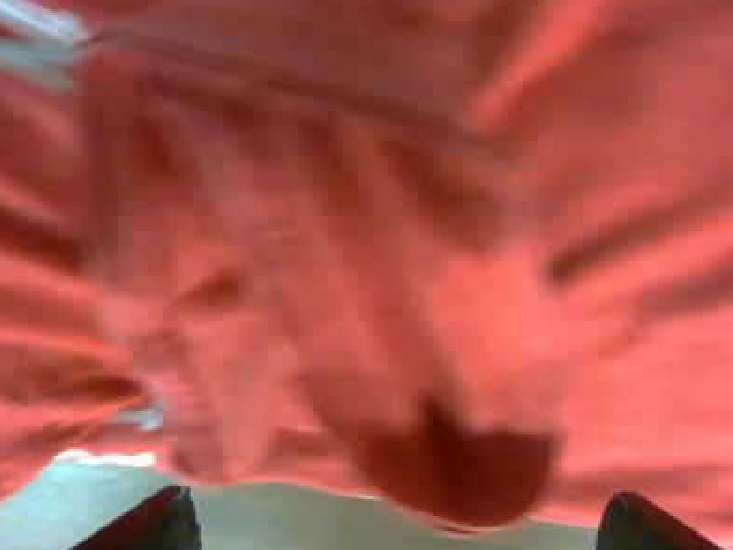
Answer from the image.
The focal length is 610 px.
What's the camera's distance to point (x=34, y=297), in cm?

19.1 cm.

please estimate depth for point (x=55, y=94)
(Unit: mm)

174 mm.

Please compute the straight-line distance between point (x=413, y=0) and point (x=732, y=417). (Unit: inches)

5.4 in.

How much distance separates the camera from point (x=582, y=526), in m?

0.195 m.

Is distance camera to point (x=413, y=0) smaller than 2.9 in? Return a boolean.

False

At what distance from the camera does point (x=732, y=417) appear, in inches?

6.2 in.

